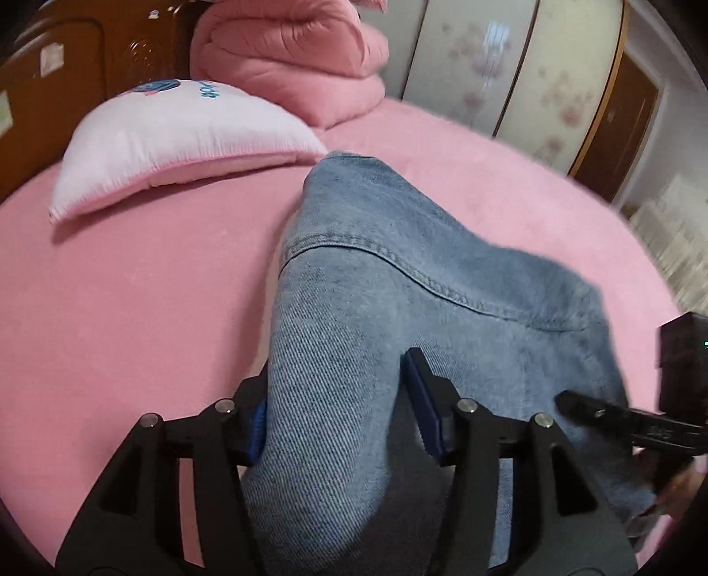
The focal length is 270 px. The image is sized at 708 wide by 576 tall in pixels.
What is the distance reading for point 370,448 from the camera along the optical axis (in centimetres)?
7.6

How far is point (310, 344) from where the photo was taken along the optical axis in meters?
0.09

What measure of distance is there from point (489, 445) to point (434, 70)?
2.23m

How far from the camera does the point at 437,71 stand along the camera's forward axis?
1.46 metres

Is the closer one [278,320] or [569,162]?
[278,320]

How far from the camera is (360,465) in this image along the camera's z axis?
0.07 meters

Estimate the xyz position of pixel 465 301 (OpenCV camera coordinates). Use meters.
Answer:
(0.071, 0.010, 0.159)

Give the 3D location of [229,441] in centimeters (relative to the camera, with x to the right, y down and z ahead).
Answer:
(-3.1, 4.0, 5.6)

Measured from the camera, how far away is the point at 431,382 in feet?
0.27

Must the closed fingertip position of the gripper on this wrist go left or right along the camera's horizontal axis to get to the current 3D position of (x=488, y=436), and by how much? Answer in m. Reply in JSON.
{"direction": "right", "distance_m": 0.035}

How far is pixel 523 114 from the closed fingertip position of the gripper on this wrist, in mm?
2285

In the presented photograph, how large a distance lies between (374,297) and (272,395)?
56 mm

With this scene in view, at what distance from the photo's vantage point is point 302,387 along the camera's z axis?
79 mm

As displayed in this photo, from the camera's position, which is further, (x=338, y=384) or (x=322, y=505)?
(x=338, y=384)

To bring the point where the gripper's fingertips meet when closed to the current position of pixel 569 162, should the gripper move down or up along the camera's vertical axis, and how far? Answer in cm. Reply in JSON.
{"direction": "up", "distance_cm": 103.1}

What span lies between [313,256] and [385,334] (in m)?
0.04

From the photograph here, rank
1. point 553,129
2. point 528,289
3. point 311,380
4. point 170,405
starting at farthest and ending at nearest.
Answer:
point 553,129
point 528,289
point 170,405
point 311,380

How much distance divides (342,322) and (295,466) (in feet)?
0.17

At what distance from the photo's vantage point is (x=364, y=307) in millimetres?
103

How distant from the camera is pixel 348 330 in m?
0.09

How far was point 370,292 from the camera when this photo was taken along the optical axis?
0.11m

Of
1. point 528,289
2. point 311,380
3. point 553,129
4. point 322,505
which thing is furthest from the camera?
point 553,129

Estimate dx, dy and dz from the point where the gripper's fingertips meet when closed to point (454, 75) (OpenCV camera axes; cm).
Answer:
(76.0, -158.5, 131.2)

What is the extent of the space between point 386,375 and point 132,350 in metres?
0.17

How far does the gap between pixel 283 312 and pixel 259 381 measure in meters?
0.03

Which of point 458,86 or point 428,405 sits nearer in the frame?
point 428,405

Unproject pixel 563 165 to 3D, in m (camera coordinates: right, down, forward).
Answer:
(1.693, -0.961, 1.498)
